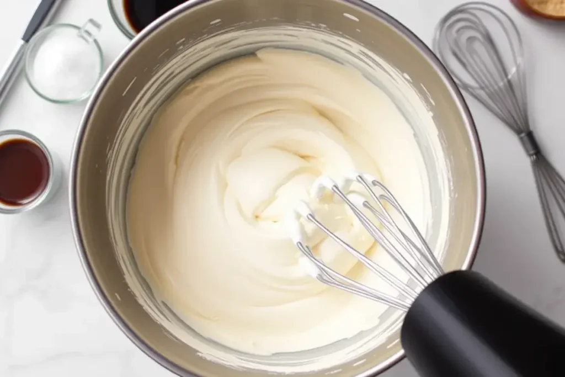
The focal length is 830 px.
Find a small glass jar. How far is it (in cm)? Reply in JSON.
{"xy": [64, 62], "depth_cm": 53.1}
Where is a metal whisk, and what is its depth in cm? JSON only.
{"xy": [383, 235], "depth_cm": 42.4}
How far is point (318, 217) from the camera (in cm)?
48.9
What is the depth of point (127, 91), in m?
0.438
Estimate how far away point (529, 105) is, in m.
0.514
